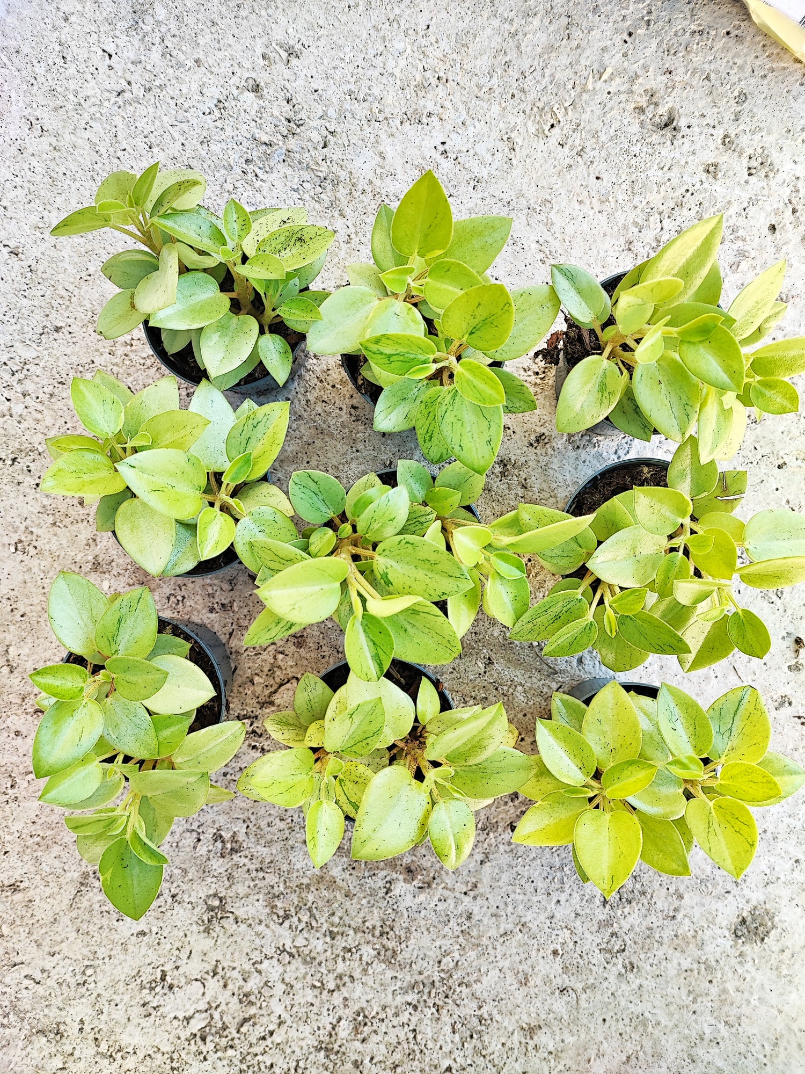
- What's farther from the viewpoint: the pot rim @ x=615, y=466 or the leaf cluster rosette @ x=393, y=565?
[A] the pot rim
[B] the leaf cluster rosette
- [A] the pot rim
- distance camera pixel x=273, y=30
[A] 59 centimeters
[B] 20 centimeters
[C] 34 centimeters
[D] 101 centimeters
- [A] 59 centimeters
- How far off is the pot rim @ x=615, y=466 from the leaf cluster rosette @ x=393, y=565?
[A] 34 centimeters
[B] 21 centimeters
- [B] 21 centimeters
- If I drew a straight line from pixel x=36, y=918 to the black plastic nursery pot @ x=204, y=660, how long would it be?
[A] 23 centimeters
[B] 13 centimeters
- [A] 23 centimeters
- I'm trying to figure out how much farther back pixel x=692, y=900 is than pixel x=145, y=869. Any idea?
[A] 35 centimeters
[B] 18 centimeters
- [B] 18 centimeters
